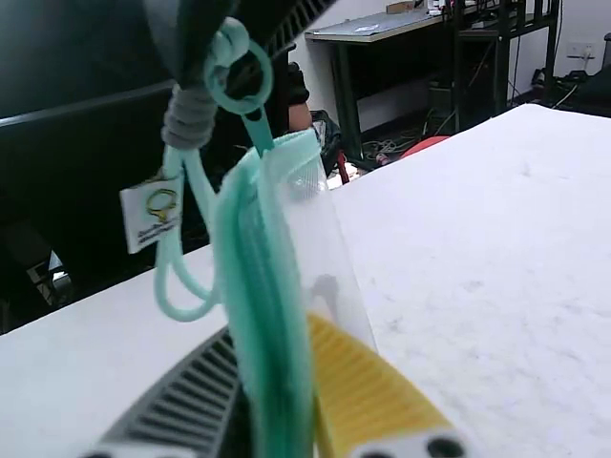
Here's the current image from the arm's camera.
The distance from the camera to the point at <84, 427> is 32.2 centimeters.
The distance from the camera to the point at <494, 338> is 32.4 centimeters.
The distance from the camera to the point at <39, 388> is 36.3 centimeters.
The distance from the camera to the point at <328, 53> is 247.8 centimeters.
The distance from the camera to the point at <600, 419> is 25.9 centimeters.
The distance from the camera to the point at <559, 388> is 28.0 centimeters.
